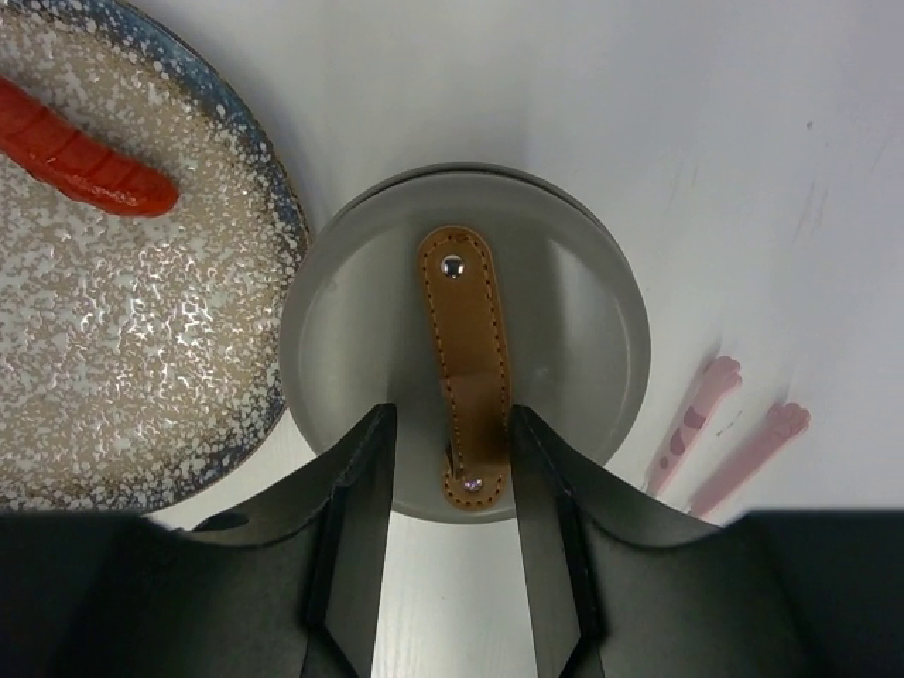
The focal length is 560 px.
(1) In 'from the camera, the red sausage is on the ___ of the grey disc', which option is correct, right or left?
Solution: left
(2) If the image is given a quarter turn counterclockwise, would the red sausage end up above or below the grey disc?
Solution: below
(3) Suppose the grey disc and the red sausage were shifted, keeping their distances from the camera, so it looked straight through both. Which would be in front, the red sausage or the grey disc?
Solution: the grey disc
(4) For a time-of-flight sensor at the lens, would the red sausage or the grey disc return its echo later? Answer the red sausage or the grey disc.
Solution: the red sausage
